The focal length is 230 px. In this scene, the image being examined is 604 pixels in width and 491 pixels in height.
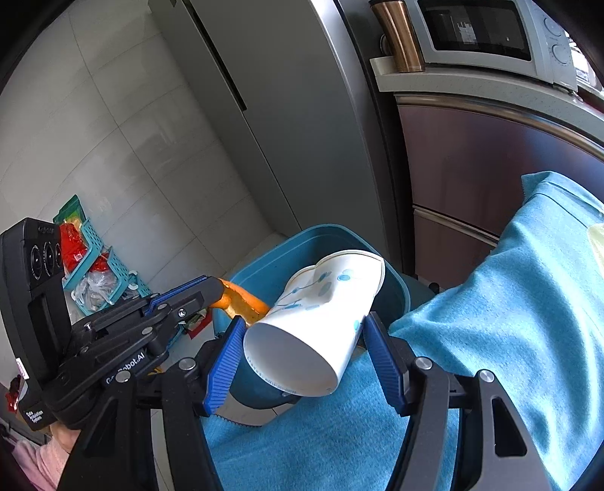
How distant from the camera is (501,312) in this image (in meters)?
0.101

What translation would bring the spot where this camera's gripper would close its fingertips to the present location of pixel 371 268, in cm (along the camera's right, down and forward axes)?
(4.0, -3.2, 0.9)

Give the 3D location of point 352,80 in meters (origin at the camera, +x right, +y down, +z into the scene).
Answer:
(0.103, -0.385, 0.374)

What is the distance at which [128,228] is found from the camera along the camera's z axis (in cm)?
99.0

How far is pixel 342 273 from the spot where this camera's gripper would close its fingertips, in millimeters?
37

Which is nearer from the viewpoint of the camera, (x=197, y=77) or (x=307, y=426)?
(x=307, y=426)

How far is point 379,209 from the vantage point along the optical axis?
0.608 m

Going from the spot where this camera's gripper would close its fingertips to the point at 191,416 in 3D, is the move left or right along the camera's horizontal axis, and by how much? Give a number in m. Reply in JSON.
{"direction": "left", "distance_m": 0.034}

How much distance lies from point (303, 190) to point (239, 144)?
1.422 feet

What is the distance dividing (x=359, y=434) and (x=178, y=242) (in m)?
1.375

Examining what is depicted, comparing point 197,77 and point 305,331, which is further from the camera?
point 197,77

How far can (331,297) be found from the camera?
4.46 inches

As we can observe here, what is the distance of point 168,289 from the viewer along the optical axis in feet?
4.209

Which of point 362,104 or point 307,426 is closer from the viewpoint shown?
point 307,426

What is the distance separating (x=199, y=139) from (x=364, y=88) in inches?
38.90

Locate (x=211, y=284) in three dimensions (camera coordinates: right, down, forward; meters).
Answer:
(-0.068, 0.017, 0.162)

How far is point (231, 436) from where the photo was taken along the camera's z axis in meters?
0.132

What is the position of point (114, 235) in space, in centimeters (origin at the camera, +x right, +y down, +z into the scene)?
(-102.5, -14.7, 94.8)

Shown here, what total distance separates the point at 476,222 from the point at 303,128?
53.4 cm

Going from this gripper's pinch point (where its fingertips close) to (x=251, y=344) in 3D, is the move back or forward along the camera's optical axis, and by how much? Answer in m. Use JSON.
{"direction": "back", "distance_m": 0.021}

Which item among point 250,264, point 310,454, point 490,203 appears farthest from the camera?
point 490,203

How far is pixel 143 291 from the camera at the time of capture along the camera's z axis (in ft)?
3.376

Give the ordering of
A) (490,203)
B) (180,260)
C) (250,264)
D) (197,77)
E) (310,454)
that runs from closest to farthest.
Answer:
(310,454) → (250,264) → (490,203) → (197,77) → (180,260)

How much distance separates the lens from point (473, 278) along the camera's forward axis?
12.7 centimetres

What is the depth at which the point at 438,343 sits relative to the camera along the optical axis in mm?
109

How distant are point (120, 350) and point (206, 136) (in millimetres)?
1295

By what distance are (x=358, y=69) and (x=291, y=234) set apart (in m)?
0.985
